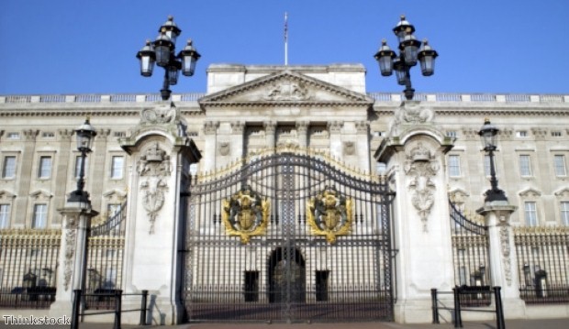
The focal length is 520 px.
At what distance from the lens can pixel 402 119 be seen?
1527 centimetres

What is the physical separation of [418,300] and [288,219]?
4152mm

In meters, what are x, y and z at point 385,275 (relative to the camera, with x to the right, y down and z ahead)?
(2.90, 3.18, 14.80)

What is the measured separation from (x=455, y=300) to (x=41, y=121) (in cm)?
4490

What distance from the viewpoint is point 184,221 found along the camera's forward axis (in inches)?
597

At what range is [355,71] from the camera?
150 feet

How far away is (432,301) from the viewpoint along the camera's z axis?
1366 cm

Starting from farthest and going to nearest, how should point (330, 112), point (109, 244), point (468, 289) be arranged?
point (330, 112) → point (109, 244) → point (468, 289)

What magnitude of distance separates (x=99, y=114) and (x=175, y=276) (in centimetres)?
3731

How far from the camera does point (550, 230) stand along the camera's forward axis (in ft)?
58.6

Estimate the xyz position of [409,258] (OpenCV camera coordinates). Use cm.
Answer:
(344, 259, 1420)

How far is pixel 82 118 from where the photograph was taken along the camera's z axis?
1886 inches

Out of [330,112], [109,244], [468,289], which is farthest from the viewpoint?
[330,112]

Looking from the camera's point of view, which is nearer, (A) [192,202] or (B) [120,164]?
(A) [192,202]

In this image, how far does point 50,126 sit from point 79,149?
35.3 metres

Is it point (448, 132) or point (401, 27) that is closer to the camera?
point (401, 27)

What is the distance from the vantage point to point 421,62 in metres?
15.8

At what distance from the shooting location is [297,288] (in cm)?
1492

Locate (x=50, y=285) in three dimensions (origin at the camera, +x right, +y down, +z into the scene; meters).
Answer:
(-8.95, 4.62, 19.75)

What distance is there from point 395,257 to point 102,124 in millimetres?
38825

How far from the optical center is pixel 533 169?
47.0 meters

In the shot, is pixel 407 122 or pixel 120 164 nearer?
pixel 407 122

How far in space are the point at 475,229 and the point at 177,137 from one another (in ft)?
31.4
